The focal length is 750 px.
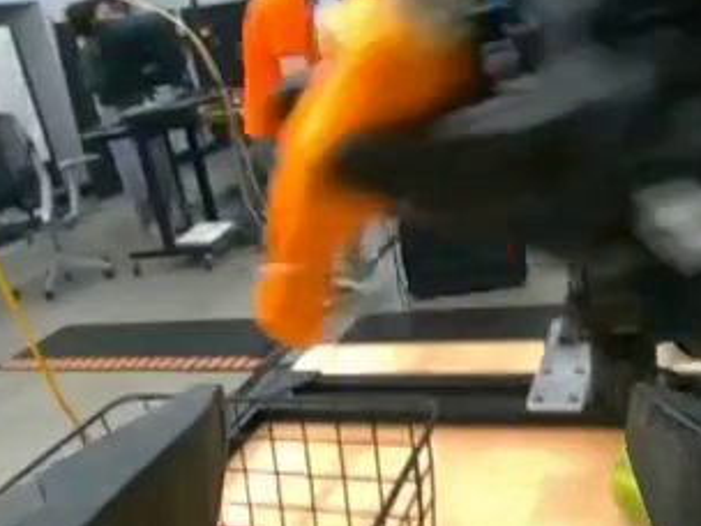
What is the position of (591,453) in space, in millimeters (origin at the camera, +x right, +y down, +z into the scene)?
(203, 160, 618)

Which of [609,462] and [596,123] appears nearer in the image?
[596,123]

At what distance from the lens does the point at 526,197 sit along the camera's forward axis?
206 millimetres

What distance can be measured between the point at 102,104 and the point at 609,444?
14.667 feet

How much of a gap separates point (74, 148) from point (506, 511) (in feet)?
18.382

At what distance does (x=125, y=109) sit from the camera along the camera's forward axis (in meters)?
4.692

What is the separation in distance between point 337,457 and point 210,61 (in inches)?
177.02

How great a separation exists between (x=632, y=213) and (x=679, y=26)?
5.7 cm

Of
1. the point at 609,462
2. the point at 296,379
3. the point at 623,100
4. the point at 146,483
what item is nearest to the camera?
the point at 146,483

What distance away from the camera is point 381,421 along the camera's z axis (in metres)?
0.733

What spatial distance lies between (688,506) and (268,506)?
23.12 inches

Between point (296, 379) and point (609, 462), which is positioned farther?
point (296, 379)

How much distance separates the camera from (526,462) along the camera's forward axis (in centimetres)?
62.2

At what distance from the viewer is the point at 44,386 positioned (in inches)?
134.92

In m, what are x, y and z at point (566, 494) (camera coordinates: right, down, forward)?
(0.169, 0.181, 0.572)

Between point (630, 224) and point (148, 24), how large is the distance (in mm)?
4868

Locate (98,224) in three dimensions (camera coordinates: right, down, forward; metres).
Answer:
(-1.932, -0.287, 5.784)

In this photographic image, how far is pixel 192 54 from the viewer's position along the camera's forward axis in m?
4.849

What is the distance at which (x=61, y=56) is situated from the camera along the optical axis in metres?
5.661

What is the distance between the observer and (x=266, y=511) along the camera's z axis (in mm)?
631

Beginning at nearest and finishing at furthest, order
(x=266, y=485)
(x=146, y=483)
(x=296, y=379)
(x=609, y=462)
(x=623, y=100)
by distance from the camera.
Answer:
(x=146, y=483) → (x=623, y=100) → (x=609, y=462) → (x=266, y=485) → (x=296, y=379)

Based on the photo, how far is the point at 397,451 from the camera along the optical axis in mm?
682

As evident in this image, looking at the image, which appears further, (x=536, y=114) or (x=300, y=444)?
(x=300, y=444)
